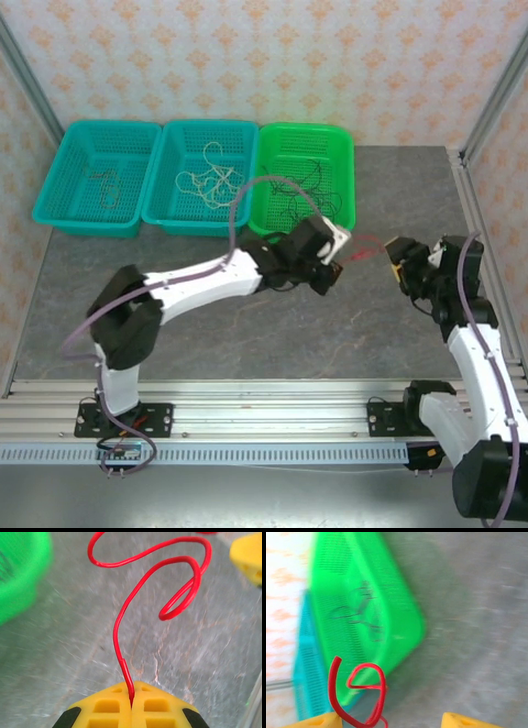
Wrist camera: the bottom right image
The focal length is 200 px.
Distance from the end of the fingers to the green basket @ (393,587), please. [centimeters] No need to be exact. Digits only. 24
